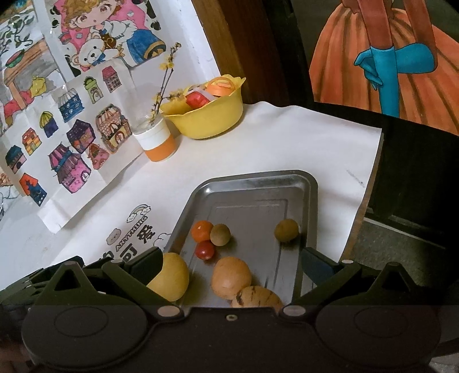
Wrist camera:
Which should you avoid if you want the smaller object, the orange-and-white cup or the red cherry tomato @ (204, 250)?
the orange-and-white cup
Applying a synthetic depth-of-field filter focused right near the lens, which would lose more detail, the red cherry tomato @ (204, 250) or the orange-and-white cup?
the orange-and-white cup
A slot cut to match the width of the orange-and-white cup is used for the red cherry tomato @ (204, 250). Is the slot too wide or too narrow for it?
too wide
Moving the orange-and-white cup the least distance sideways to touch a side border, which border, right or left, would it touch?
left
